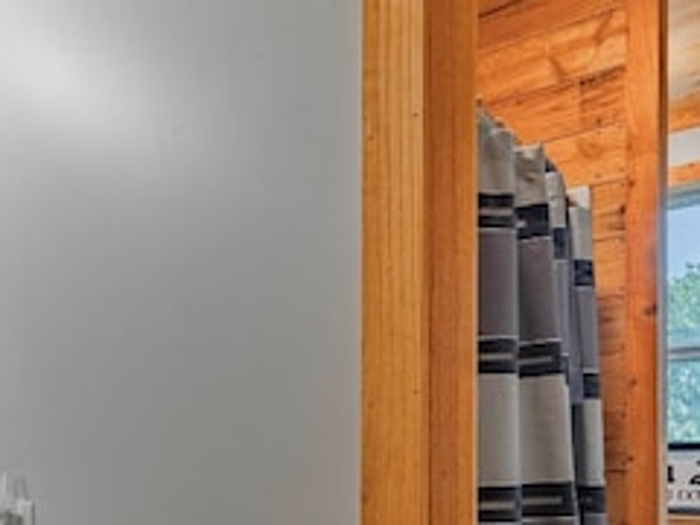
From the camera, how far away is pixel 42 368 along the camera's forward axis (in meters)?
1.34

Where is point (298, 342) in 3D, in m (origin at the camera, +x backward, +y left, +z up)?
(-1.10, 0.07, -0.10)

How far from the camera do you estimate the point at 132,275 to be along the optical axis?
4.14ft

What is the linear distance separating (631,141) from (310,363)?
142cm

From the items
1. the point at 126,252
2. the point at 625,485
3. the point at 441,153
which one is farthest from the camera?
the point at 625,485

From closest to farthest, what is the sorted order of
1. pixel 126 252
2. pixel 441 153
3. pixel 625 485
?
pixel 441 153 < pixel 126 252 < pixel 625 485

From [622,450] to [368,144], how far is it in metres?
1.38

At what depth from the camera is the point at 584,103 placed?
7.73ft

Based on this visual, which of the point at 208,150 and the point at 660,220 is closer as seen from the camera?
the point at 208,150

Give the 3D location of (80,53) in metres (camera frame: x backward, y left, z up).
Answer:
(-1.39, 0.44, 0.34)

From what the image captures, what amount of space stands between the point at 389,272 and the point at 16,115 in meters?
0.82

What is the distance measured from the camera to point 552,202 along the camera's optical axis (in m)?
1.86

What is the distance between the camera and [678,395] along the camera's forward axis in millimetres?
3266

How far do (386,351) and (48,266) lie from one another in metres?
0.65

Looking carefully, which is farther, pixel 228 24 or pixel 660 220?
pixel 660 220

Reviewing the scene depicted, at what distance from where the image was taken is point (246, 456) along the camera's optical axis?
1.11 metres

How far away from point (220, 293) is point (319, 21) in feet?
1.20

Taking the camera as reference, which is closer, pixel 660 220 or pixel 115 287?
pixel 115 287

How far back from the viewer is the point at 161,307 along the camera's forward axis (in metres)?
1.22

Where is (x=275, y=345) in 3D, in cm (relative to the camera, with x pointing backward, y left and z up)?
(-111, 10, -11)

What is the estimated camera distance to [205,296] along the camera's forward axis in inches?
46.6

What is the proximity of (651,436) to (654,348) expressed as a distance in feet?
0.67

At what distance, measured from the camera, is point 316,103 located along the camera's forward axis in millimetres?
1135
